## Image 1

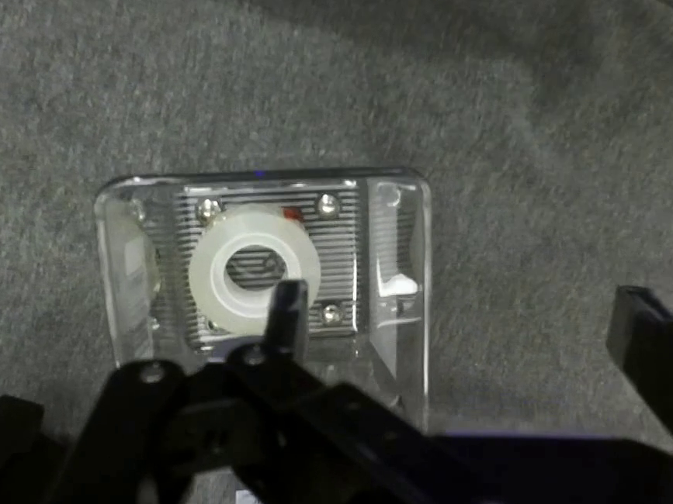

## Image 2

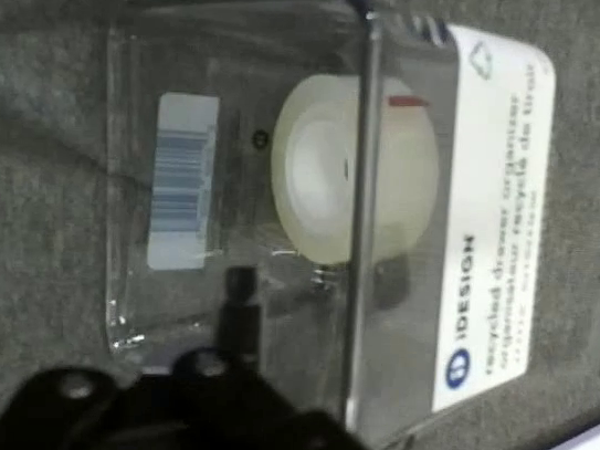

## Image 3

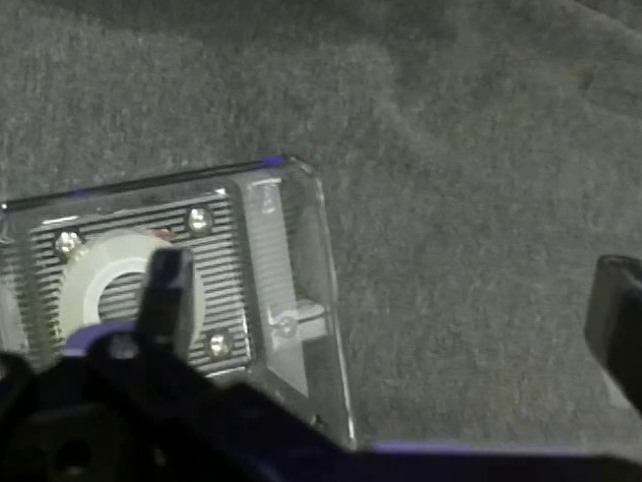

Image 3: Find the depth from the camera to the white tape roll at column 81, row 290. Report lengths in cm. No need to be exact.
The camera is 29cm from the white tape roll at column 81, row 290.
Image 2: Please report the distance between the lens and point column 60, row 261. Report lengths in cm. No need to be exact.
23cm, roughly.
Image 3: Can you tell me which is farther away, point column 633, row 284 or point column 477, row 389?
Point column 477, row 389.
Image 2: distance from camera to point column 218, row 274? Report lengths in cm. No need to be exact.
That's 26cm.
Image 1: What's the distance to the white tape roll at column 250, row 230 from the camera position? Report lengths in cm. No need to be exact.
Looks like 25cm.
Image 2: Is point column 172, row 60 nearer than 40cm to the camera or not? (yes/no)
Yes
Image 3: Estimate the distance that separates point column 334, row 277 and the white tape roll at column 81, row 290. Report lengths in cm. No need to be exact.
~11cm
